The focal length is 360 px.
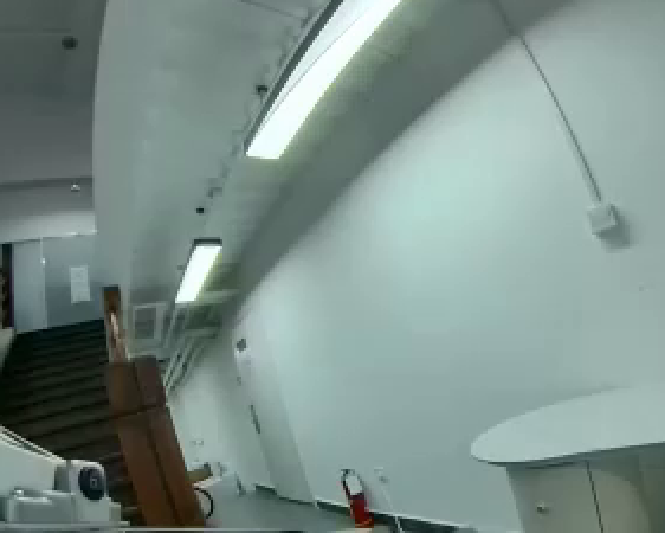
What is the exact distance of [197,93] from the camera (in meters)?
1.922

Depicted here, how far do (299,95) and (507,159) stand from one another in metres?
0.917

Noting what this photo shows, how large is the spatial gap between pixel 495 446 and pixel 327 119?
2090 millimetres

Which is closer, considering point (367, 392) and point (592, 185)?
point (592, 185)

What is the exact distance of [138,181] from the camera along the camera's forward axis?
239.1cm

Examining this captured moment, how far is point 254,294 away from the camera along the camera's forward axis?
345.6 centimetres

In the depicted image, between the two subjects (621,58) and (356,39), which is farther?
(356,39)

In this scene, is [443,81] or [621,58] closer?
[621,58]

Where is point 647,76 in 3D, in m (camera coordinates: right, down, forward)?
(0.973, -0.710, 0.894)

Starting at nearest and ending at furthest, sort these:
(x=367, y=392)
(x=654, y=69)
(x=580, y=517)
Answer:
(x=580, y=517), (x=654, y=69), (x=367, y=392)

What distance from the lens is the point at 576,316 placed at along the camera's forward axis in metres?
1.114

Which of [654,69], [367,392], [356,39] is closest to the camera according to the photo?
[654,69]

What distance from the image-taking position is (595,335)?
1048 millimetres

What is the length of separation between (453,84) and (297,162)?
129.6cm

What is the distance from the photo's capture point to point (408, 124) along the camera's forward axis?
6.051ft

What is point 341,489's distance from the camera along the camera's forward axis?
2450mm

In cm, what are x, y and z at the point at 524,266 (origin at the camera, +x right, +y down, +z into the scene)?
(75.4, -2.8, 131.1)

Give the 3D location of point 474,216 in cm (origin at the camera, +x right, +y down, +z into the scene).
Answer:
(60.8, -23.7, 151.4)

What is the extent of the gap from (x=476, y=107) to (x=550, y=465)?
4.784ft

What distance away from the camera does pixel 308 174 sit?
103.86 inches

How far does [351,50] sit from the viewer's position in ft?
4.655

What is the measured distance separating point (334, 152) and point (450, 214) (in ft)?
3.384

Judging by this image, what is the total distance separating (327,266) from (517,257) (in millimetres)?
1369
